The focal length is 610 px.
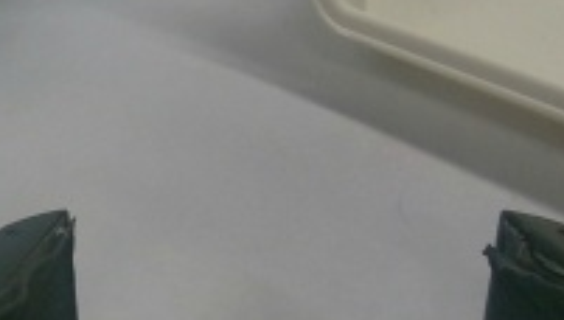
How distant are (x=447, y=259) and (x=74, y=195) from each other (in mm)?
96

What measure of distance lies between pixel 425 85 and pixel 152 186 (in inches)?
3.29

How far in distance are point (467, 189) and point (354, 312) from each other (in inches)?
1.83

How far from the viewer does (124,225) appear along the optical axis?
151 millimetres

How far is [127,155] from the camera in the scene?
0.166 m

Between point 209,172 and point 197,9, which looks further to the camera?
point 197,9

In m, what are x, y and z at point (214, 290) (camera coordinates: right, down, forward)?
(-0.016, 0.031, 0.140)

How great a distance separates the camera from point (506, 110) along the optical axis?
176 mm

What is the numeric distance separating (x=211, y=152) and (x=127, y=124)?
0.027 meters

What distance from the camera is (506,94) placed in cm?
16.0

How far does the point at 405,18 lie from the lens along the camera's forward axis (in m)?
0.200

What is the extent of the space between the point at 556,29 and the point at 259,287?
0.411 ft

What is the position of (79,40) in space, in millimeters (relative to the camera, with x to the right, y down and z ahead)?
(-66, -39, 198)

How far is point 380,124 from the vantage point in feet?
0.570

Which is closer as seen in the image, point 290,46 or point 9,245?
point 9,245

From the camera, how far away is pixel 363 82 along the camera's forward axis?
18.5 cm

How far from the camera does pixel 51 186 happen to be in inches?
6.28

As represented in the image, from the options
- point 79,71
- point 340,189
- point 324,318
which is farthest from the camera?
point 79,71

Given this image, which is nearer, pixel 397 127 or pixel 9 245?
pixel 9 245

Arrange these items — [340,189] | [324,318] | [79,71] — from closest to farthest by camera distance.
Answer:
[324,318], [340,189], [79,71]

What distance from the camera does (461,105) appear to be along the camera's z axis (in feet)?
0.584

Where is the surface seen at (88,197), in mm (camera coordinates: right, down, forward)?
(-51, 10, 157)

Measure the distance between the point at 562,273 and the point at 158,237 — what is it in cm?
9.5
